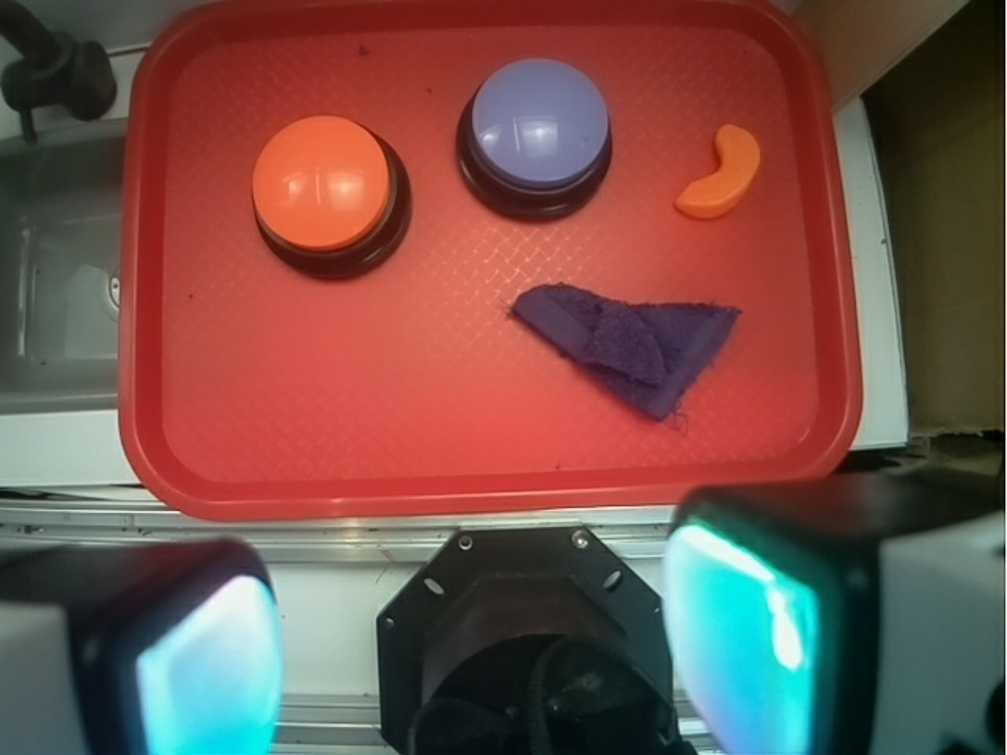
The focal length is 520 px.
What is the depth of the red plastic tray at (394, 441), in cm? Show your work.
Real size ≈ 39.7 cm
Edge pixels: (121, 260), (848, 260)
Apparent size = 848 - 121 = 727 px
Distance from the camera = focal length * real size / apparent size = 520 * 39.7 / 727 = 28.4 cm
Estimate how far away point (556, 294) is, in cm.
26.9
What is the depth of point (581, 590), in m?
0.261
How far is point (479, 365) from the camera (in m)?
0.281
